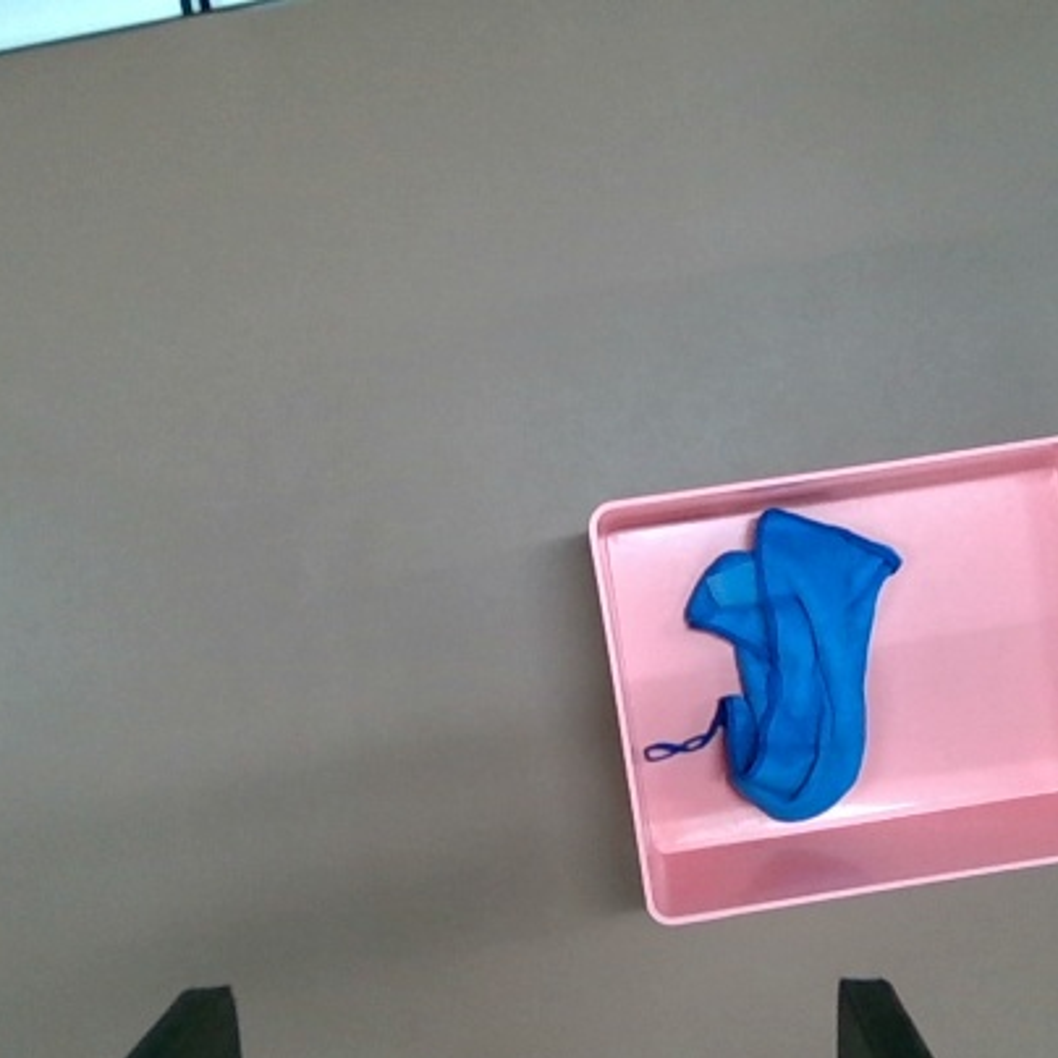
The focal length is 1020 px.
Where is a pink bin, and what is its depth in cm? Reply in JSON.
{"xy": [1027, 713], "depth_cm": 66.7}
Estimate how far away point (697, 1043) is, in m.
0.682
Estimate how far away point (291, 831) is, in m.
0.666
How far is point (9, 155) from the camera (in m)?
0.630
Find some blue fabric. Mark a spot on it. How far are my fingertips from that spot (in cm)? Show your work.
Where the fingertips would meet: pixel (538, 1001), depth ≈ 16.4 cm
Blue fabric: pixel (794, 601), depth ≈ 62.8 cm
Ahead = object depth − fingertip depth = 62.8 − 16.4 = 46.4 cm
Right of the fingertips ≈ 12.8 cm
Down from the fingertips ≈ -7.9 cm
Straight-line distance = √(ahead² + right² + down²) = √(46.4² + 12.8² + (-7.9)²) = 48.8 cm
